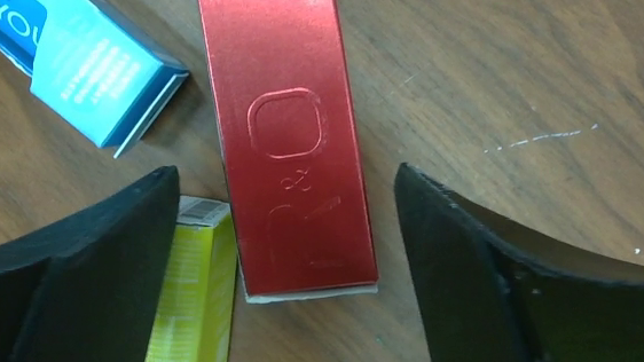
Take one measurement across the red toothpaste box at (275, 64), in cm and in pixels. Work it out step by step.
Physical size ≈ 3.8 cm
Edge pixels: (211, 75), (343, 54)
Apparent size = √((343 - 211)² + (75 - 54)²) = 134 px
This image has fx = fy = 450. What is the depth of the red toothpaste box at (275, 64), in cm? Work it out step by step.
Depth = focal length × physical size / apparent size = 450 × 3.8 / 134 = 12.8 cm
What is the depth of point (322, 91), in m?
0.13
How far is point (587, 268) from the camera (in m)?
0.07
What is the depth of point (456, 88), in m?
0.18
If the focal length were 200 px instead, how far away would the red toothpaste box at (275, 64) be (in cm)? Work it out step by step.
Depth = focal length × physical size / apparent size = 200 × 3.8 / 134 = 5.7 cm
